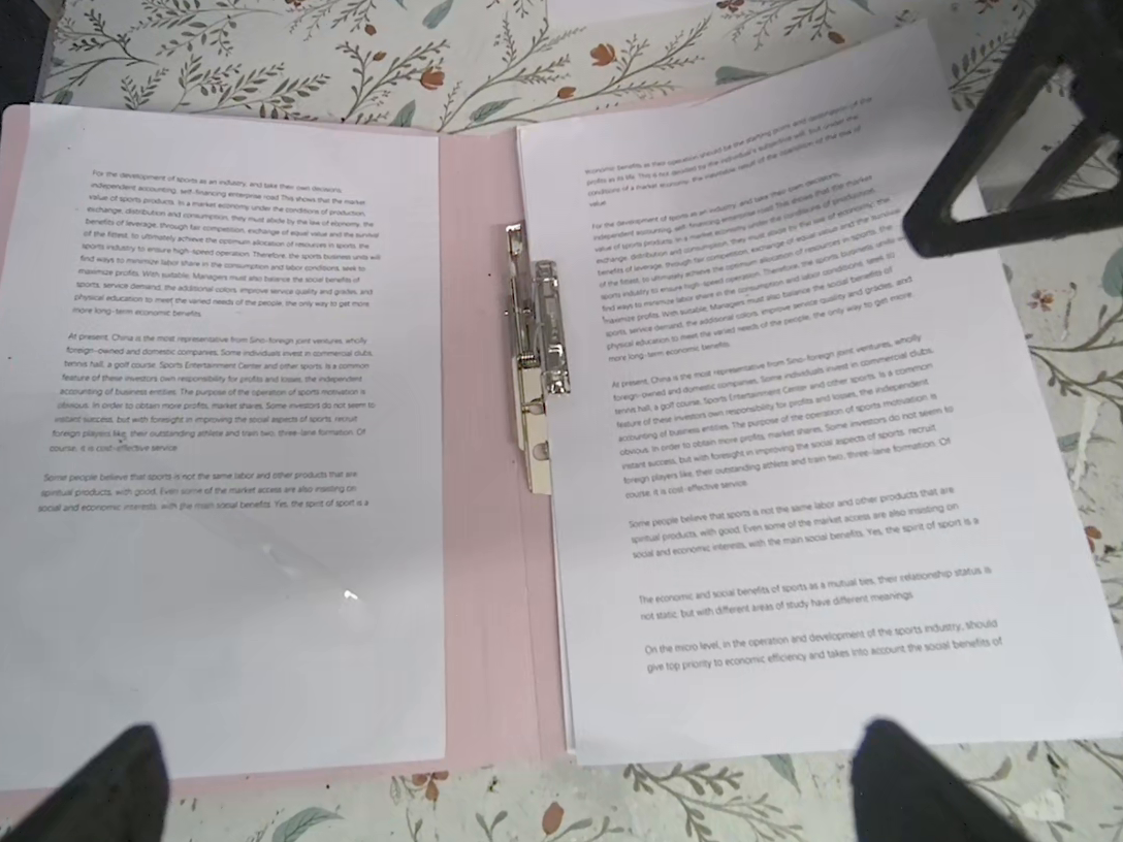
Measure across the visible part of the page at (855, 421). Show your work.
True span ≈ 22.3 cm
Edges: (553, 501), (1032, 375)
Span in pixels = √((1032 − 553)² + (501 − 375)²) = 495 px
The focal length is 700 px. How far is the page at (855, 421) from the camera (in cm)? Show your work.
Depth = focal length × true span ÷ span in pixels = 700 × 22.3 ÷ 495 = 31.5 cm
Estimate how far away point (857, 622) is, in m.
0.291
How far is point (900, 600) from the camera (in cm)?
29.1
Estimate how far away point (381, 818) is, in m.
0.299
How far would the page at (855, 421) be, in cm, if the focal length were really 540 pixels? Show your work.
Depth = focal length × true span ÷ span in pixels = 540 × 22.3 ÷ 495 = 24.3 cm
